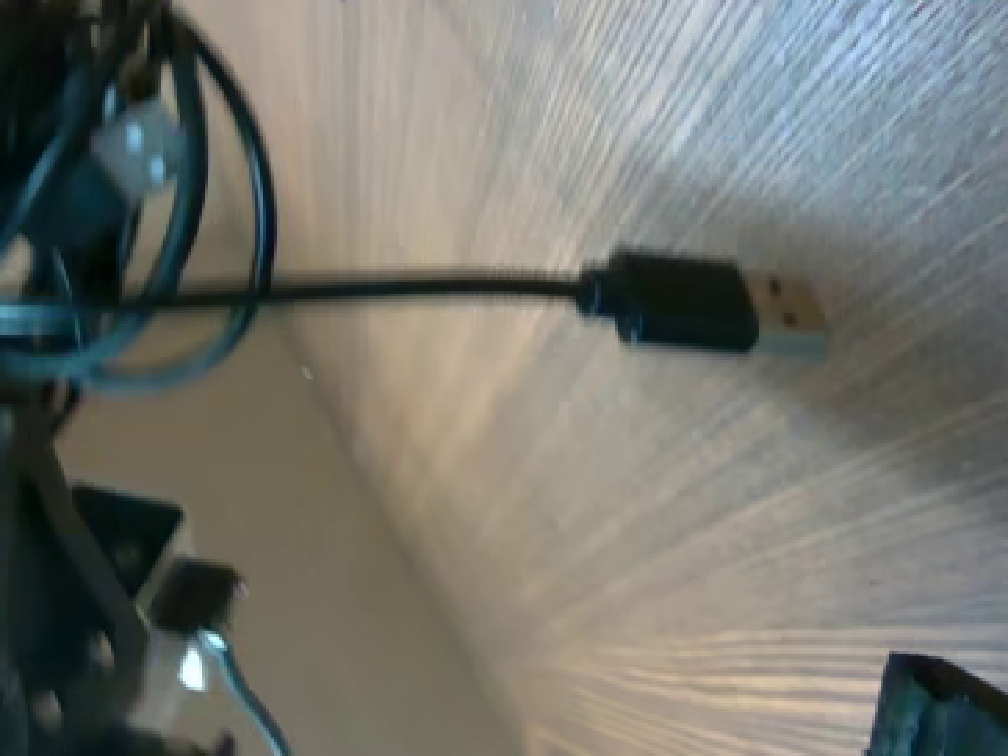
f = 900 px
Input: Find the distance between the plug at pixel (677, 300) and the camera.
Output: 17.8 cm.
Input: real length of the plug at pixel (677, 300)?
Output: 5.1 cm.
